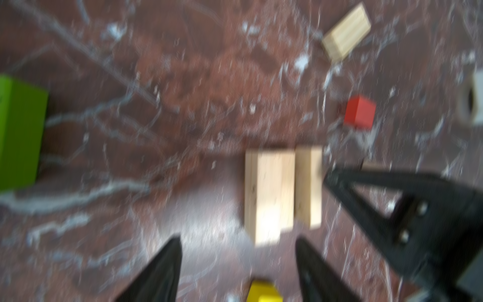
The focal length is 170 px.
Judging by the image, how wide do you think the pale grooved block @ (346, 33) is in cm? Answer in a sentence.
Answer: The pale grooved block @ (346, 33) has a width of 3.2 centimeters.
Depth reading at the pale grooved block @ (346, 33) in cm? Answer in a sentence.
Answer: The photo places the pale grooved block @ (346, 33) at a depth of 18.9 centimeters.
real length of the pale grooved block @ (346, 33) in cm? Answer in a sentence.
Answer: The object referred to as the pale grooved block @ (346, 33) is roughly 6.3 centimeters long.
